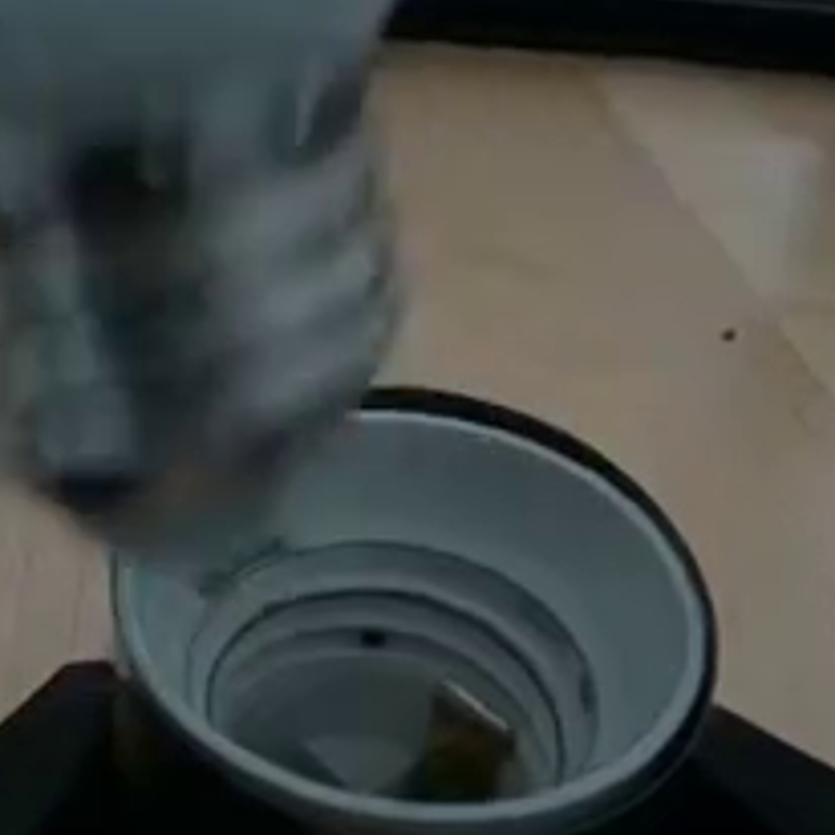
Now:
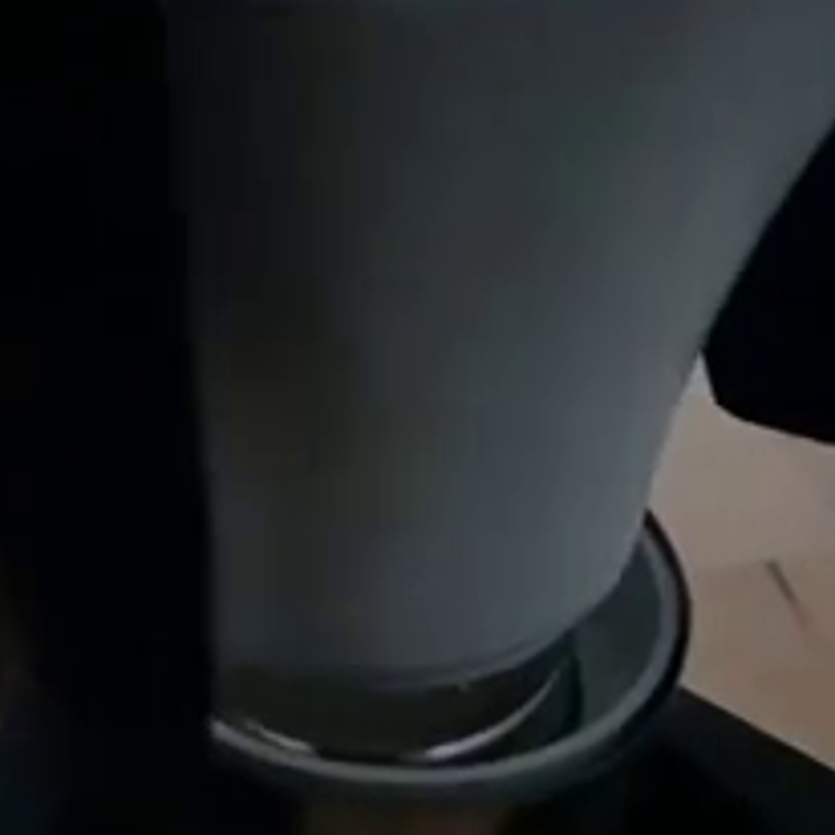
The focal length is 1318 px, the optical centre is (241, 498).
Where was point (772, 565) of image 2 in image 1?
out of view
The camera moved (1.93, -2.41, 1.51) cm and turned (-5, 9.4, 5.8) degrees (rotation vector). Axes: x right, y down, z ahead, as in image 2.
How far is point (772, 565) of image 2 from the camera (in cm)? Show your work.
In image 1: out of view, so can't triangulate
Depth by eye: about 22.5 cm
